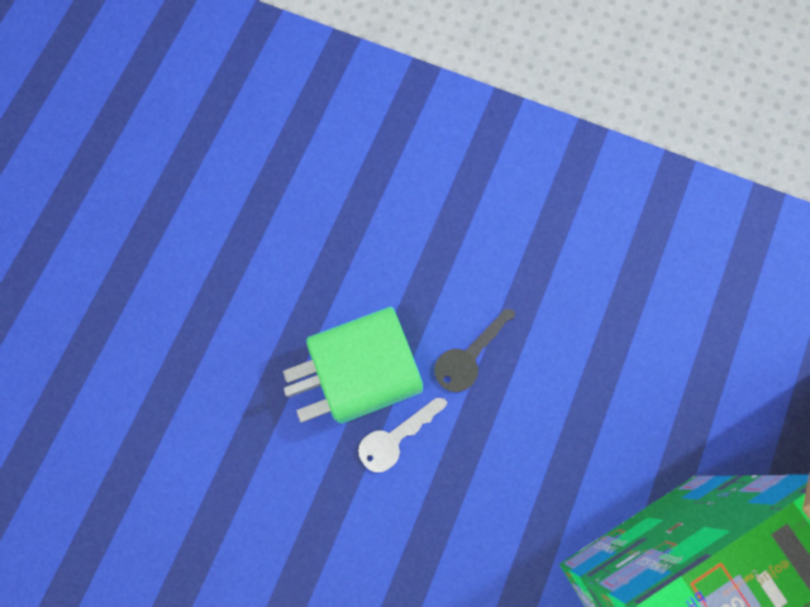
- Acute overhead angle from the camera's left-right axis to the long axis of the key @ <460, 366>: 37°
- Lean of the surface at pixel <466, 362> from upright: 89°
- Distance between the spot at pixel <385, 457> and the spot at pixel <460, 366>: 62 mm
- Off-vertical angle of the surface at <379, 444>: 90°
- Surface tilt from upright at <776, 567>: 90°
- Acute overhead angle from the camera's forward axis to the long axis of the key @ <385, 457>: 57°
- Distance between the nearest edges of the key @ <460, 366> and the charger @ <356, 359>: 9 mm
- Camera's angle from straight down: 14°
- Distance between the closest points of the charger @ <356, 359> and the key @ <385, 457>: 7 mm
